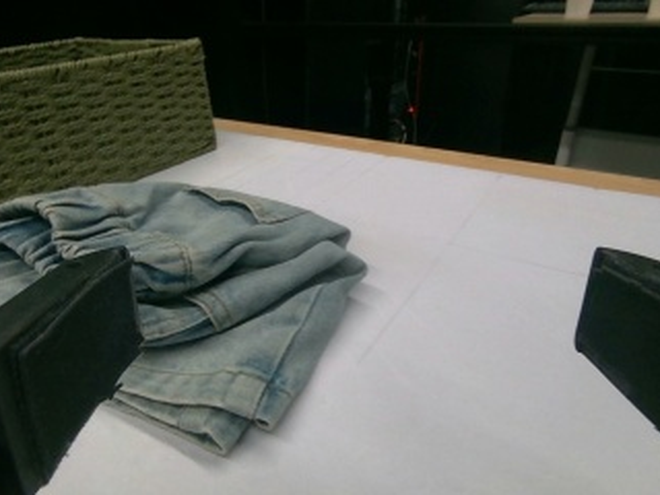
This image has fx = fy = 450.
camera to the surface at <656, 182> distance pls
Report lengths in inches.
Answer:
Approx. 16.8 inches.
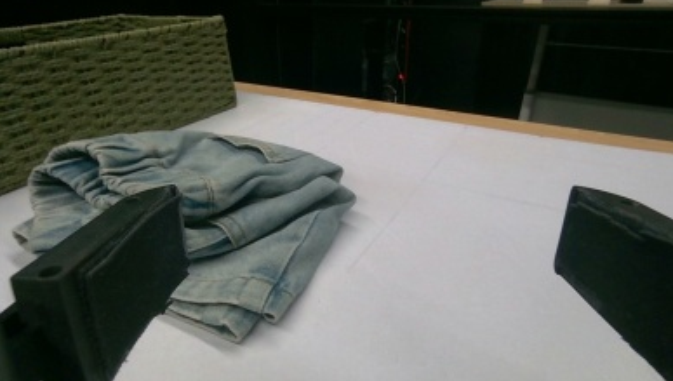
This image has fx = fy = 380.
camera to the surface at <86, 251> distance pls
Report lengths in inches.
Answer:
Approx. 2.5 inches.
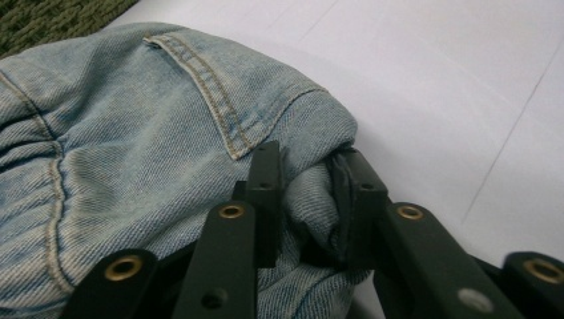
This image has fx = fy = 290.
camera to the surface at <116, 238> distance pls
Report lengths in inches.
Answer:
Approx. 3.1 inches.
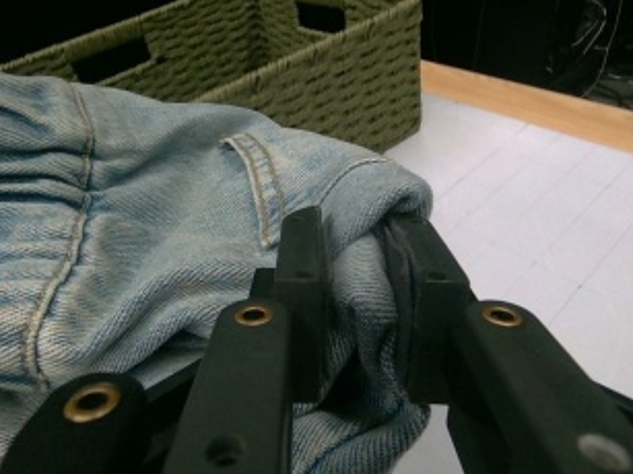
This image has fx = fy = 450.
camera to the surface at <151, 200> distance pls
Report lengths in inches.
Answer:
Approx. 5.9 inches.
